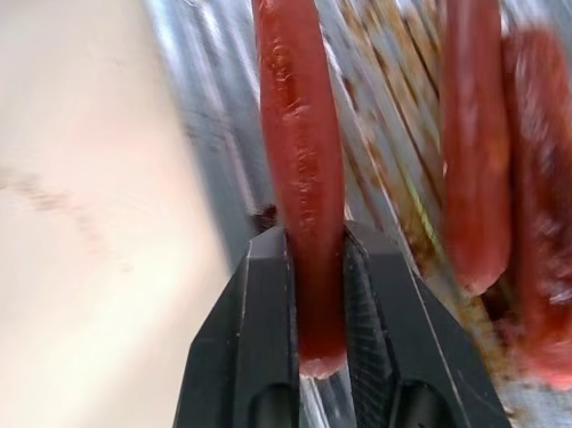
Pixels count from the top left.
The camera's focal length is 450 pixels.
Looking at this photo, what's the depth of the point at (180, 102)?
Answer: 0.146 m
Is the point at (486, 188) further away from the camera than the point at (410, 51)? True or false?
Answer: false
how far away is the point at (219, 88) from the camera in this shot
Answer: 0.141 m
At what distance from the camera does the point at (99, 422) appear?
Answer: 0.128 m
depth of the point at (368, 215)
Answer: 0.132 m
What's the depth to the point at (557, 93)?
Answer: 0.124 m
